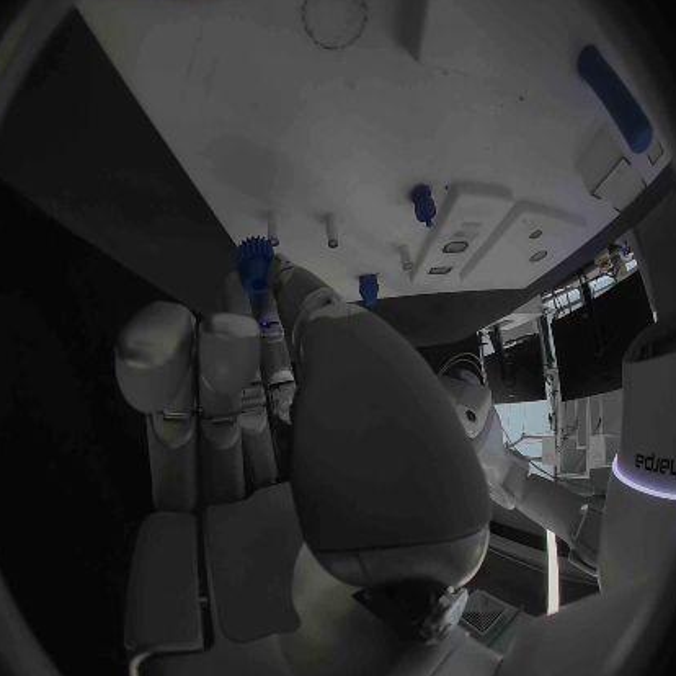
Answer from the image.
Checking point x=503, y=281 against point x=208, y=283, the farther from the camera turns out to be point x=503, y=281.
Point x=182, y=129 lies at a distance from point x=208, y=283 of about 15 cm.
When point x=252, y=139 and point x=193, y=289 are compared by camera distance, the farther is point x=193, y=289.
Looking through the camera, point x=502, y=306 is about 37 cm away.
Of point x=182, y=129 and point x=235, y=219, the more distant from the viewpoint is point x=235, y=219.
